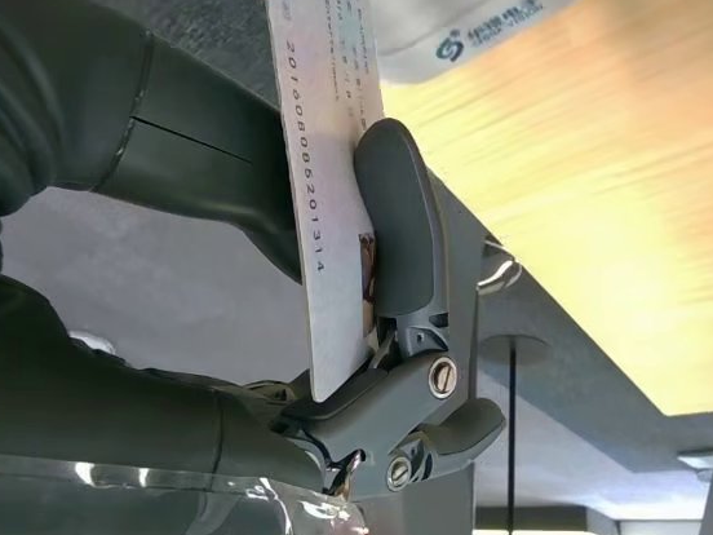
Seen from the camera, point (615, 343) lies at a depth of 41.0 cm.
Behind point (602, 110), at a greater camera distance, sits point (76, 251), by 190.5 cm.
The difference in camera distance, point (106, 313) minus point (438, 504), is 163.9 cm.
The camera is separated from point (91, 244) by 207.9 cm.
The camera is separated from point (579, 113) by 23.3 cm.
